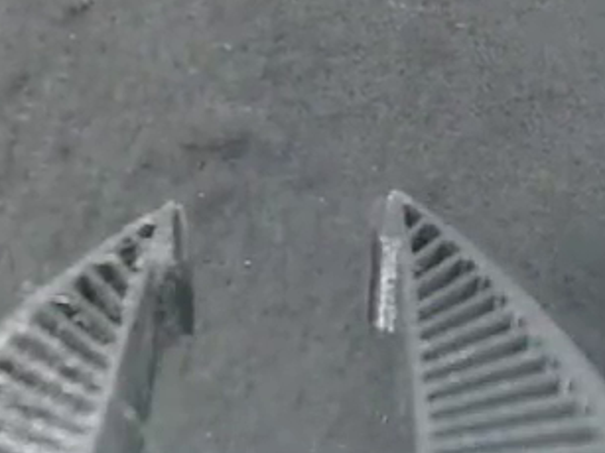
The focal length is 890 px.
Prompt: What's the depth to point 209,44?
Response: 21.2 cm

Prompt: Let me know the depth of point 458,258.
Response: 12.2 cm

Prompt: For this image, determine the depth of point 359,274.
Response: 19.4 cm

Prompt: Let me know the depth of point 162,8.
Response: 21.5 cm

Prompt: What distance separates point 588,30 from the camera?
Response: 21.8 cm

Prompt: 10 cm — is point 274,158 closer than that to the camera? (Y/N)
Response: N

